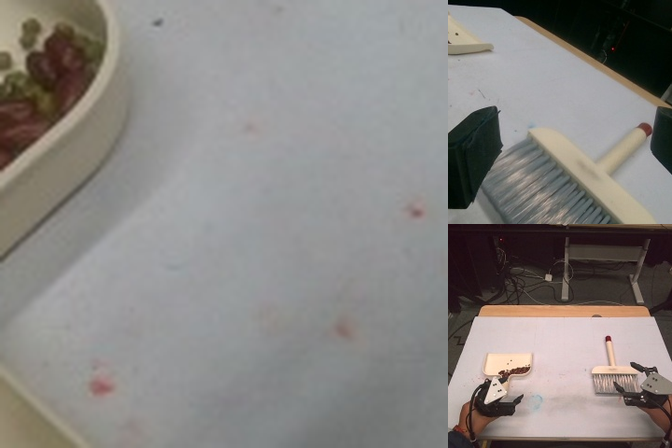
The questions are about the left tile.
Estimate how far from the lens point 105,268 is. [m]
about 0.163 m
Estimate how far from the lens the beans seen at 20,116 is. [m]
about 0.182 m
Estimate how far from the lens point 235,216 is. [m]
about 0.165 m
